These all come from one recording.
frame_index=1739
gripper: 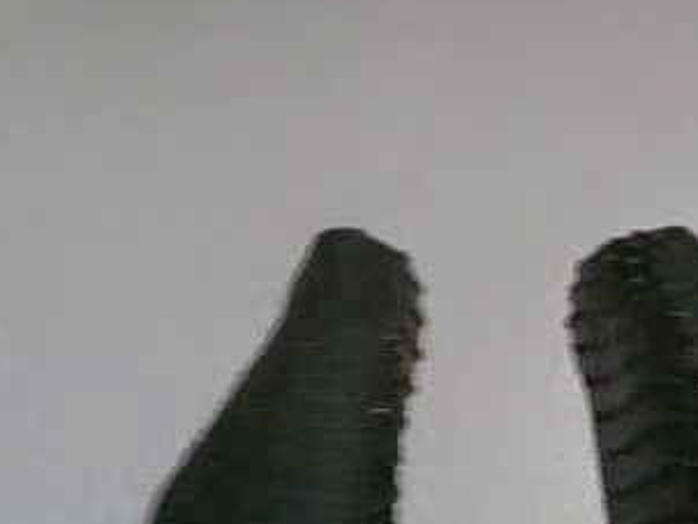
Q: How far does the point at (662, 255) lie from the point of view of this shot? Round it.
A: 9 cm
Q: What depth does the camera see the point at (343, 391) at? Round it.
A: 7 cm
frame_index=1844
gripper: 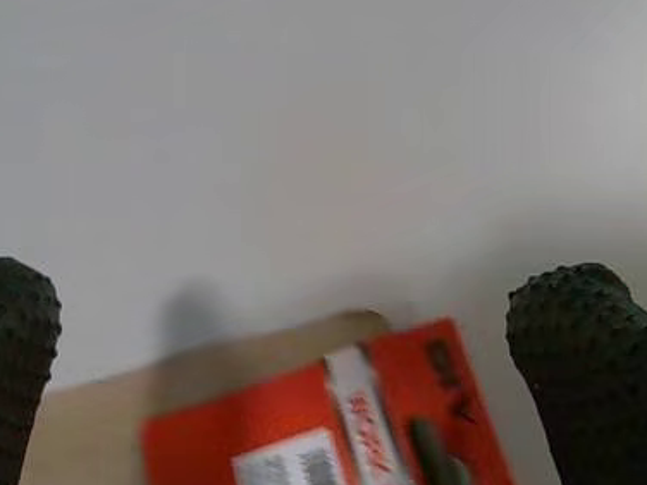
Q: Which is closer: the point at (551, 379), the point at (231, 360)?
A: the point at (551, 379)
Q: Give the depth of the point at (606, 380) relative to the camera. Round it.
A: 8 cm
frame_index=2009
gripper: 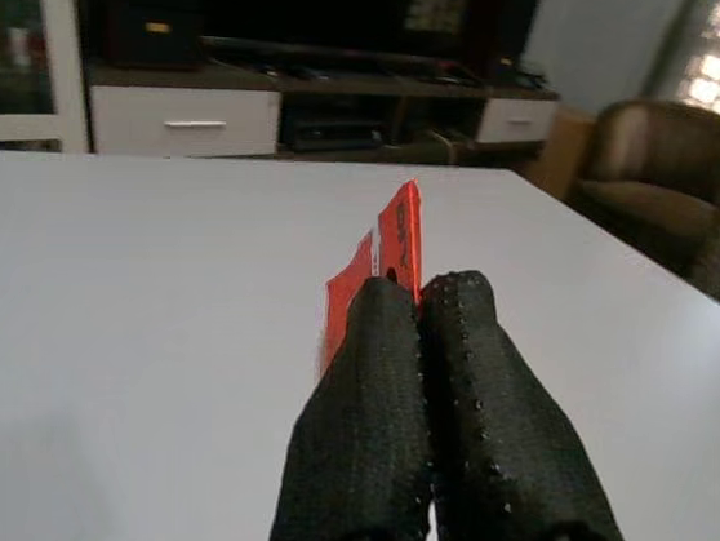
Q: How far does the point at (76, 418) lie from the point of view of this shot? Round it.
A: 25 cm
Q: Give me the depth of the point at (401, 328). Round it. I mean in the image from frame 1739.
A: 9 cm
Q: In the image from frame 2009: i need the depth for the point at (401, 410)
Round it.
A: 6 cm
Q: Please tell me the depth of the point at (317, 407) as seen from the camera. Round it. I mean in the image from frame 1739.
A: 7 cm
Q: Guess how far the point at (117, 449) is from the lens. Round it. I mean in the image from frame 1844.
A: 14 cm
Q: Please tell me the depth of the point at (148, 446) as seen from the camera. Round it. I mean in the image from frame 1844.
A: 13 cm
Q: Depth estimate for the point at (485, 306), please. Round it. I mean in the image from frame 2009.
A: 9 cm
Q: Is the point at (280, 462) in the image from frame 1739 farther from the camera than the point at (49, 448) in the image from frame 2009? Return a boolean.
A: false
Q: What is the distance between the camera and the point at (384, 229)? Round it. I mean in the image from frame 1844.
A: 15 cm
